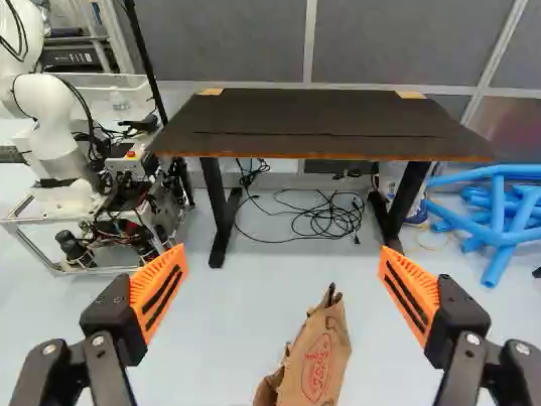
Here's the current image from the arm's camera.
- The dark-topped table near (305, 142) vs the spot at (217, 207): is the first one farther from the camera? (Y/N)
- N
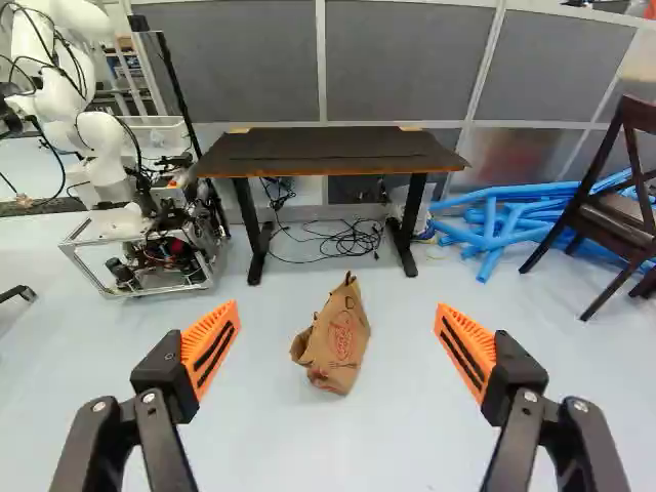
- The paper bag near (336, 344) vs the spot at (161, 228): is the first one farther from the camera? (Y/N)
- N
